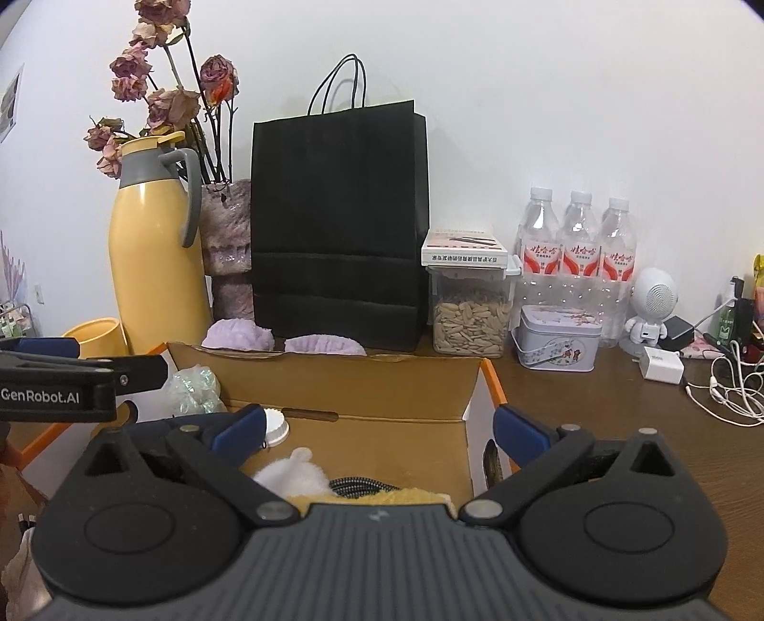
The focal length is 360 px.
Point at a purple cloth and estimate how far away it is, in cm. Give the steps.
Location: (316, 341)
Edges: (285, 342), (361, 346)
Span in pixels = sqrt((361 - 285)**2 + (346 - 342)**2) = 76 px
Real span ~ 8.6 cm
Distance = focal length * real span / span in pixels = 360 * 8.6 / 76 = 40.7 cm
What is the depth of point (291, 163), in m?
0.45
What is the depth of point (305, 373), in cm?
31.8
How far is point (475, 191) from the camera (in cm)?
49.2
